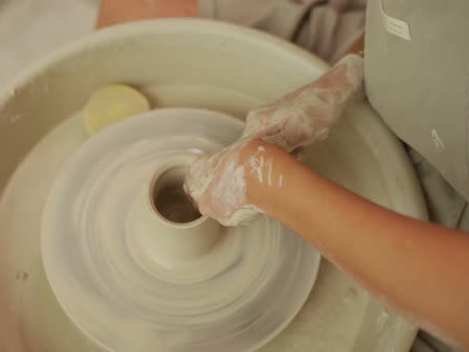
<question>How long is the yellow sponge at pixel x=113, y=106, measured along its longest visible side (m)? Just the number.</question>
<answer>0.073</answer>
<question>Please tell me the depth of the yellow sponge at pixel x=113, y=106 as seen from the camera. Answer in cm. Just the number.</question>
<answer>101.5</answer>
